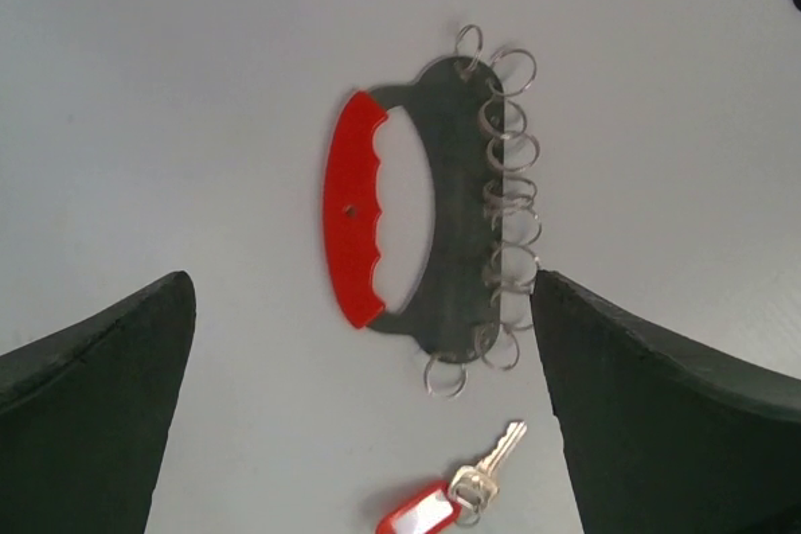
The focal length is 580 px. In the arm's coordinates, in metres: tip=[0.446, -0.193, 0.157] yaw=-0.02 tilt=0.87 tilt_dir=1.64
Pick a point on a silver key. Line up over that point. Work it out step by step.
Silver key: pixel (473, 487)
Spot straight below the gripper: (396, 243)
Error right in the image ≈ 0.038 m
Error up in the image ≈ -0.124 m
Image right, in the arm's axes = (cos(yaw), sin(yaw)) = (cos(-0.02), sin(-0.02)) = (1.000, -0.020)
Image up, in the arm's axes = (-sin(yaw), cos(yaw)) = (0.020, 1.000)
Move = error right * image right + error up * image up = 0.038 * (1.000, -0.020) + (-0.124) * (0.020, 1.000) = (0.036, -0.125) m
New position = tip + move = (0.446, -0.193) + (0.036, -0.125) = (0.482, -0.318) m
Length of the move = sqrt(0.036^2 + (-0.125)^2) = 0.130 m
Already lined up (within 0.02 m)? 0.130 >= 0.02, so no
